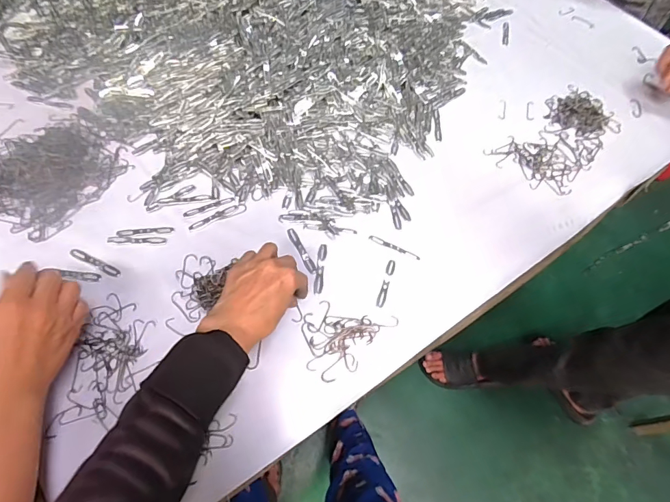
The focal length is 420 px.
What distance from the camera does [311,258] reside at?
0.524 meters

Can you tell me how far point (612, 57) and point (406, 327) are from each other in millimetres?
674

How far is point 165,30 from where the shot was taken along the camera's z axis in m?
0.624

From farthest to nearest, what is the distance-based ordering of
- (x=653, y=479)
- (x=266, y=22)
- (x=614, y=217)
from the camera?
(x=614, y=217) → (x=653, y=479) → (x=266, y=22)

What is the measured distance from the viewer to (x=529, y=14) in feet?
2.757

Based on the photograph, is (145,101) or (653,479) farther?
(653,479)

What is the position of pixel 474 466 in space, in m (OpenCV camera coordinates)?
(0.370, 0.578, 1.159)

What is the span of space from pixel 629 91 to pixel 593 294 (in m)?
0.905

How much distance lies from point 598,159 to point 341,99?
0.398m

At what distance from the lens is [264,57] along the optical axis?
0.605 metres

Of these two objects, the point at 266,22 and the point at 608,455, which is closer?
the point at 266,22

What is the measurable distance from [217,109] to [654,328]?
852mm

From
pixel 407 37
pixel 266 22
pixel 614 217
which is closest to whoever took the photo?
pixel 266 22

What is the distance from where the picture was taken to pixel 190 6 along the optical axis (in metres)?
0.654

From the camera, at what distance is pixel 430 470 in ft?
3.740

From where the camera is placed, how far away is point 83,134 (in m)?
0.572

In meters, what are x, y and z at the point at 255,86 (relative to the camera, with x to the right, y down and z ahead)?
(-0.116, -0.237, 0.595)

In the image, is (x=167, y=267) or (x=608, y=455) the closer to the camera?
(x=167, y=267)

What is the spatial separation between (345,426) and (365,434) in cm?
5.5

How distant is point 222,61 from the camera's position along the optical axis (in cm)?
60.1

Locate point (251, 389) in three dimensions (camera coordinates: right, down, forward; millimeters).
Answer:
(-90, 148, 441)

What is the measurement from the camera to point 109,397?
0.414 meters

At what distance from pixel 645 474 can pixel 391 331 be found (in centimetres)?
117.3
